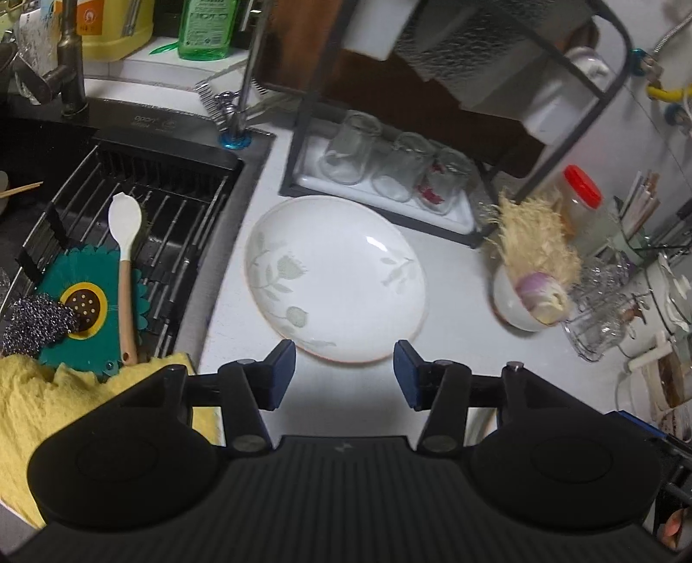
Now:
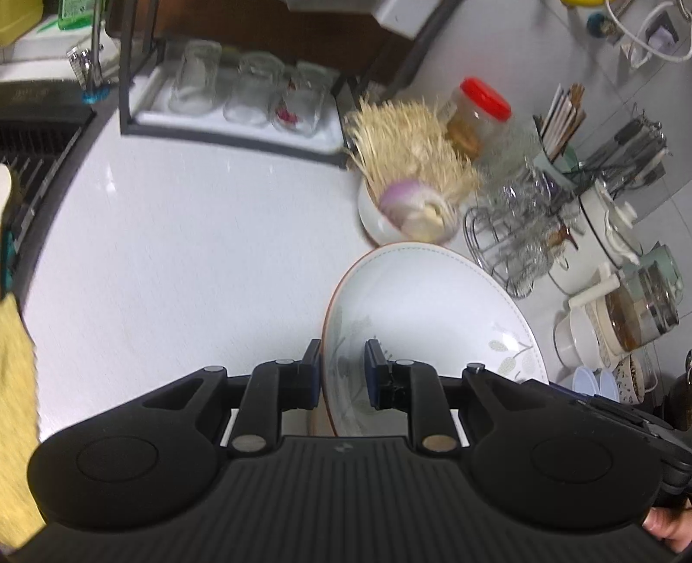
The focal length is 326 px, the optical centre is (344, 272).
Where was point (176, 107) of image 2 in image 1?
[327, 171]
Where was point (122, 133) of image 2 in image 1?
[280, 193]
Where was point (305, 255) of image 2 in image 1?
[454, 329]
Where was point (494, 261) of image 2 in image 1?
[578, 330]
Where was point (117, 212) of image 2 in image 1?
[293, 277]
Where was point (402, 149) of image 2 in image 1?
[535, 244]
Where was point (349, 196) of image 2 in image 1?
[479, 273]
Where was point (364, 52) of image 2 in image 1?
[499, 144]
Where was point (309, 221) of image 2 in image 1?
[453, 298]
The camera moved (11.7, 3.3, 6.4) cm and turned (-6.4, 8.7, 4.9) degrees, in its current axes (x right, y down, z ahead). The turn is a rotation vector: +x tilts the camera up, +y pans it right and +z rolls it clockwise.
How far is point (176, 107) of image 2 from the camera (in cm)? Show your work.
In image 1: (327, 171)
Lens distortion: too large to triangulate
Depth ≈ 33.5 cm
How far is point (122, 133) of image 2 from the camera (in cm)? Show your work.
In image 1: (280, 193)
Lens distortion: too large to triangulate
Depth ≈ 28.7 cm
